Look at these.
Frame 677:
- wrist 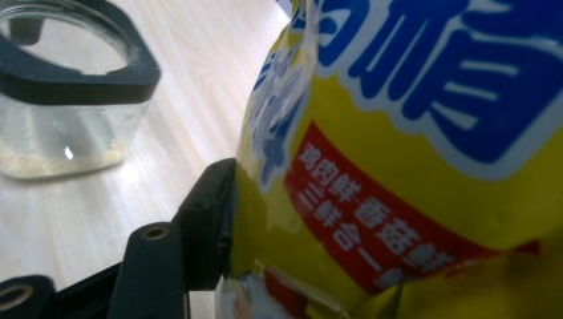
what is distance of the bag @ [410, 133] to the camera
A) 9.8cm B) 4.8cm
B
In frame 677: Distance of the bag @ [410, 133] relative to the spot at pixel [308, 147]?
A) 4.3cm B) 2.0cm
B
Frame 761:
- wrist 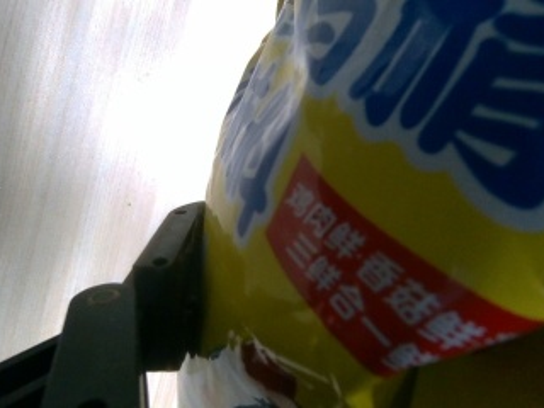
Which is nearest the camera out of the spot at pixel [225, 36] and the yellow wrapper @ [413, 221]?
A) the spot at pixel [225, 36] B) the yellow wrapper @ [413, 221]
B
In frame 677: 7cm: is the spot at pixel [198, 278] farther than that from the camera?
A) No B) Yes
B
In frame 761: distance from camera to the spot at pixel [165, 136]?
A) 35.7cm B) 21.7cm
B
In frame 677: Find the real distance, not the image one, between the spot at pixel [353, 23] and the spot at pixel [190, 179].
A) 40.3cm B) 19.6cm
B
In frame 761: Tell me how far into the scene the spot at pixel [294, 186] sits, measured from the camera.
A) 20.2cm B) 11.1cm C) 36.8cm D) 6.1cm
D
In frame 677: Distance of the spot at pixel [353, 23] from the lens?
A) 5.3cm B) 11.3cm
A
